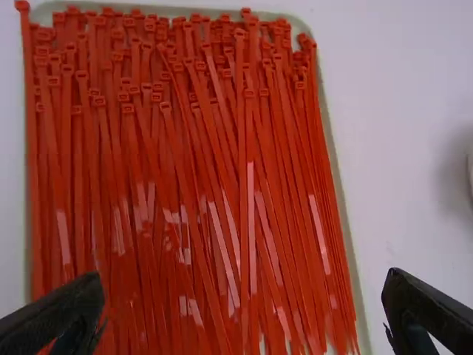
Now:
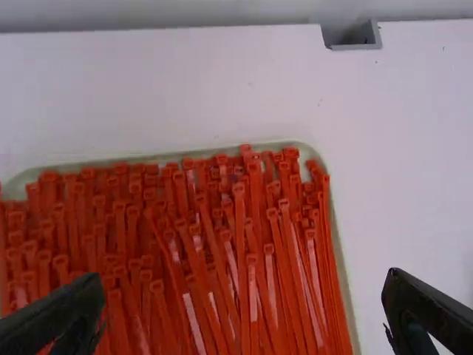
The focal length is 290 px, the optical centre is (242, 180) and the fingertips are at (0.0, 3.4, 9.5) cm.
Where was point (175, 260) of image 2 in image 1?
[182, 90]
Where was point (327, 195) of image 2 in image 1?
[315, 61]
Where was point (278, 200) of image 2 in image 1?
[273, 54]
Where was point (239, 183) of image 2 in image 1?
[239, 29]
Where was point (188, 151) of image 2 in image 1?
[196, 8]
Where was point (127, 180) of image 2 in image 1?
[142, 21]
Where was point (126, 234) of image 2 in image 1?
[140, 63]
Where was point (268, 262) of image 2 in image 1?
[263, 103]
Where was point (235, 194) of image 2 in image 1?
[237, 38]
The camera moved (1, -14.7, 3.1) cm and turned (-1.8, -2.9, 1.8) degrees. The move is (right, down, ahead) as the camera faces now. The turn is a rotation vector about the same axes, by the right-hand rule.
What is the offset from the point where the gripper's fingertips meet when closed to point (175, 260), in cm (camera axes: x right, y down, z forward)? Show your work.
Match in image 1: (182, 90)
Lens distortion: small
With the camera's turn undone = (182, 90) rotated by (1.8, 2.9, -1.8) degrees = (194, 83)
Shift in y = 83 - 260 = -177 px
Pixels from centre = 83 - 180 = -97 px
Depth = (focal length * move down - pixels from centre * move ahead) / shift = (290 * (-14.7) - (-97) * 3.1) / (-177) = (-4263 - (-300.7)) / (-177) = -3962.3 / (-177) = 22.4 cm
Right of the camera = (x - centre x) * depth / focal length = (175 - 242) * 22.4 / 290 = -5.2 cm
Down from the camera = (y - centre y) * depth / focal length = (260 - 180) * 22.4 / 290 = 6.2 cm
Offset = (right, down, depth) - fingertips = (-5.2, 6.2, 22.4) - (0.0, 3.4, 9.5) = (-5.2, 2.8, 12.9) cm
Between the fingers? no
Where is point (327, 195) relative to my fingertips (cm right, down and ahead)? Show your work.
Match in image 1: (315, 61)
Lens distortion: small
With the camera's turn undone = (315, 61) rotated by (1.8, 2.9, -1.8) degrees = (328, 46)
Shift in y = 46 - 195 = -149 px
Pixels from centre = 46 - 180 = -134 px
Depth = (focal length * move down - pixels from centre * move ahead) / shift = (290 * (-14.7) - (-134) * 3.1) / (-149) = (-4263 - (-415.4)) / (-149) = -3847.6 / (-149) = 25.8 cm
Right of the camera = (x - centre x) * depth / focal length = (327 - 242) * 25.8 / 290 = 7.6 cm
Down from the camera = (y - centre y) * depth / focal length = (195 - 180) * 25.8 / 290 = 1.3 cm
Offset = (right, down, depth) - fingertips = (7.6, 1.3, 25.8) - (0.0, 3.4, 9.5) = (7.6, -2.1, 16.3) cm
Between the fingers? no
